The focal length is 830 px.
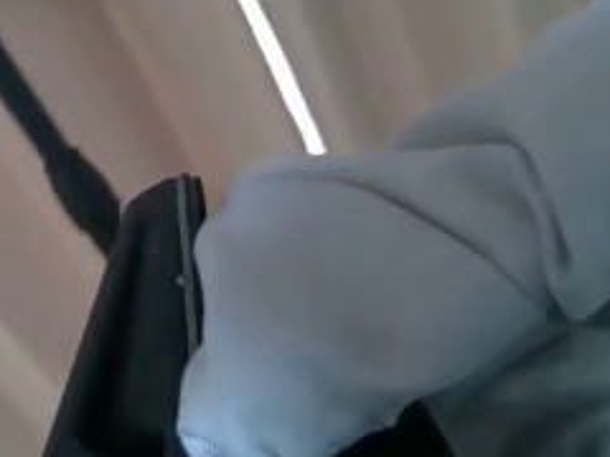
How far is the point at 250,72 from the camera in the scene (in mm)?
804

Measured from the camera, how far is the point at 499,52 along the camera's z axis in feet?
2.781

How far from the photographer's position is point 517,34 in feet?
2.759

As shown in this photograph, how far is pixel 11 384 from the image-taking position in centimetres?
106.1

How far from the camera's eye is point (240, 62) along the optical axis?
0.796 meters

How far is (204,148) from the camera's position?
84.5 cm

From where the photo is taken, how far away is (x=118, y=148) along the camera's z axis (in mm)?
827

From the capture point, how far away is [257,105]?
2.717 feet

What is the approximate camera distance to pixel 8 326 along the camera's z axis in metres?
0.989
